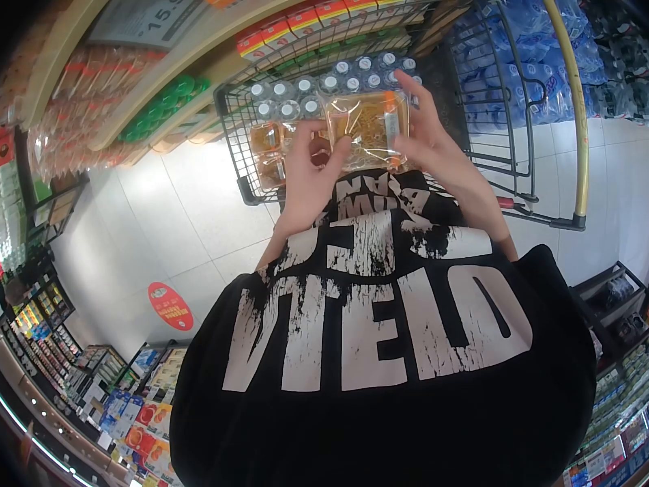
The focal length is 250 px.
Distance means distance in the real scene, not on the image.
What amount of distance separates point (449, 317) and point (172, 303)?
7.994 feet

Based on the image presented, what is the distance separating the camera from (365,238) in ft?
0.931

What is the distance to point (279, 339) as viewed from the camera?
0.191 metres

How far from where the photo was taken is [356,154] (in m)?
0.283

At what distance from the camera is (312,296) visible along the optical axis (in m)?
0.220

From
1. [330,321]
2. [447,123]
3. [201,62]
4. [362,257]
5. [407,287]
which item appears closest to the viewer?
[330,321]

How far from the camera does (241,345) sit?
218mm

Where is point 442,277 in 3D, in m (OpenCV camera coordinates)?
(0.111, 0.031, 0.215)

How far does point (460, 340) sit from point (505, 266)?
0.365ft

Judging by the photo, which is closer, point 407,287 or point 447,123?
point 407,287

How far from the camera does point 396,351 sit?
0.593ft

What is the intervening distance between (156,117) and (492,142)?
1.348m

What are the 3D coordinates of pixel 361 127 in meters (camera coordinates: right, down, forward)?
(0.042, -0.136, 0.269)

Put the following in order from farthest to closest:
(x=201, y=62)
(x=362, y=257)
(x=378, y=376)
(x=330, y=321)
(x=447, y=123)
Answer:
1. (x=201, y=62)
2. (x=447, y=123)
3. (x=362, y=257)
4. (x=330, y=321)
5. (x=378, y=376)

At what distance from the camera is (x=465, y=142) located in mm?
499

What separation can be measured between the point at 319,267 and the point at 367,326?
0.250 feet

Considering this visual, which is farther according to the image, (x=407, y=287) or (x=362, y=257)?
(x=362, y=257)

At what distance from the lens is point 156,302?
205.0cm

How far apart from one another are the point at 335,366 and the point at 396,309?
0.256 feet

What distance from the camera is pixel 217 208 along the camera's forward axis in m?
1.469

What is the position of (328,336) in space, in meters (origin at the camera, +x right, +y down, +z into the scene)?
(0.003, 0.078, 0.201)

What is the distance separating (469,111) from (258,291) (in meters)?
0.924

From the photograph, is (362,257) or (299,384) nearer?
(299,384)
